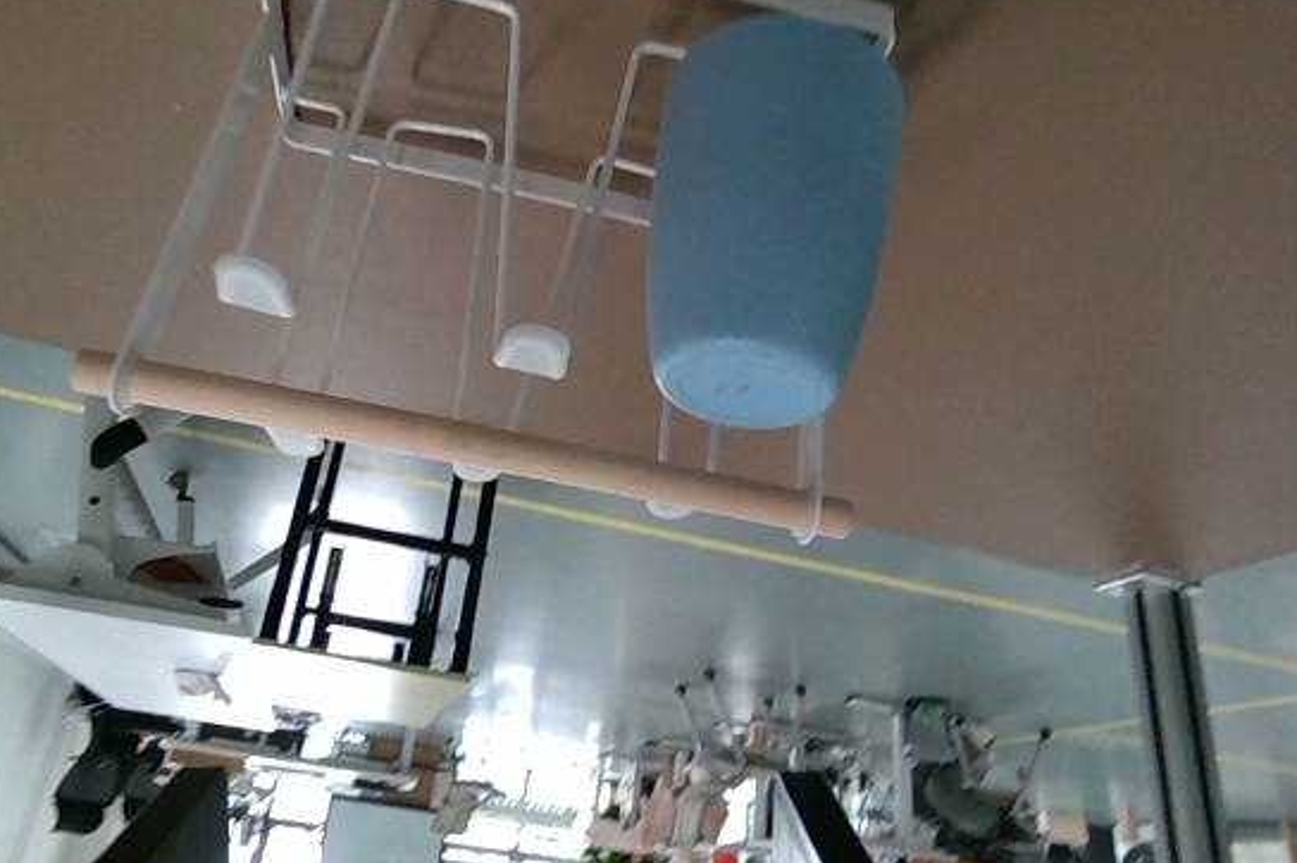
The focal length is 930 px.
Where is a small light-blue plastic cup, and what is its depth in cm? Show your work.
Location: (773, 213)
Edges: (741, 428), (797, 17)
Apparent span = √((797 - 741)² + (428 - 17)²) = 415 px
True span ≈ 12.3 cm
Distance from the camera = focal length · true span / apparent span = 930 · 12.3 / 415 = 27.6 cm
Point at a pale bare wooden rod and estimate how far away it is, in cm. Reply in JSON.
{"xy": [442, 442], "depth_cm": 29.1}
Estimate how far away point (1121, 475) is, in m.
0.628
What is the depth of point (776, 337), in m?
0.242
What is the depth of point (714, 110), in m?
0.275
